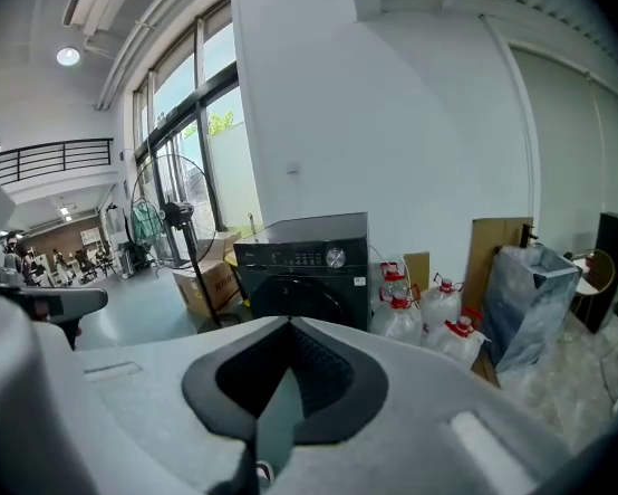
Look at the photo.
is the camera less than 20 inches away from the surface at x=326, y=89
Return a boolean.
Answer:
False
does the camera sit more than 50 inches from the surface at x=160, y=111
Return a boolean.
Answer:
True
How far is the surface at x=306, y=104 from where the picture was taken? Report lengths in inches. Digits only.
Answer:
40.9
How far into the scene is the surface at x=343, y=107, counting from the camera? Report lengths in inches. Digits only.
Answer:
38.6
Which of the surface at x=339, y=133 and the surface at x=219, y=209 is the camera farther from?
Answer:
surface at x=219, y=209
